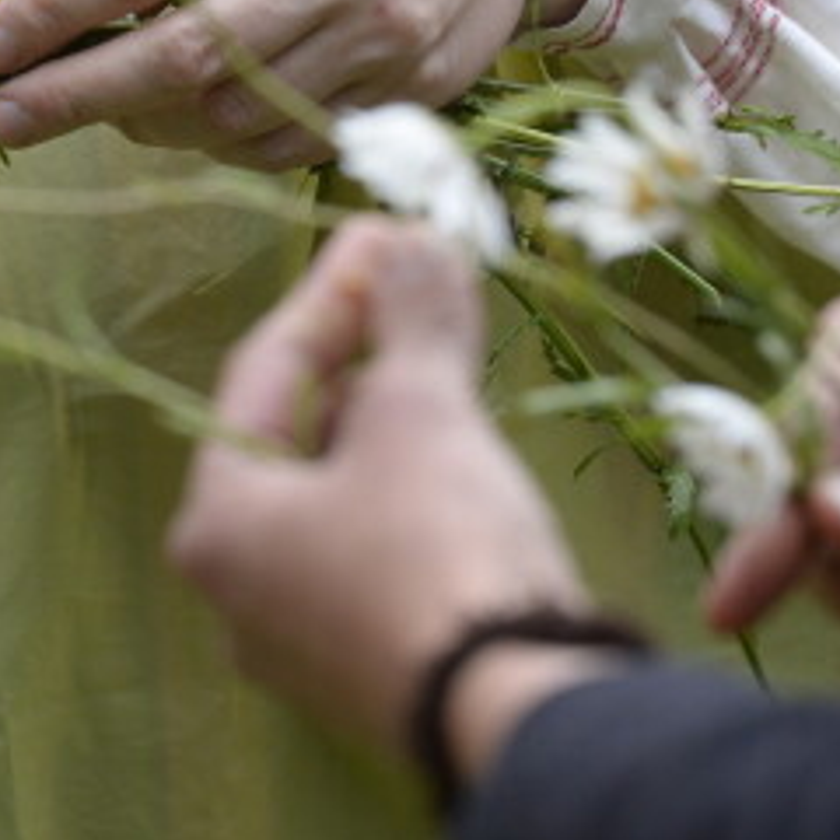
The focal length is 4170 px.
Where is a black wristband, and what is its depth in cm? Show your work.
Pixel: (474, 645)
Edges: (411, 743), (586, 610)
Span in the image = √((586 − 411)² + (743 − 610)²) = 220 px
Physical span ≈ 5.5 cm
Distance = focal length × physical span / span in the image = 4170 × 5.5 / 220 = 104.2 cm
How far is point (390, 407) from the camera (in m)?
1.064
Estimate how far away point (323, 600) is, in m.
1.059
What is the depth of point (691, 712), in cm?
101.7
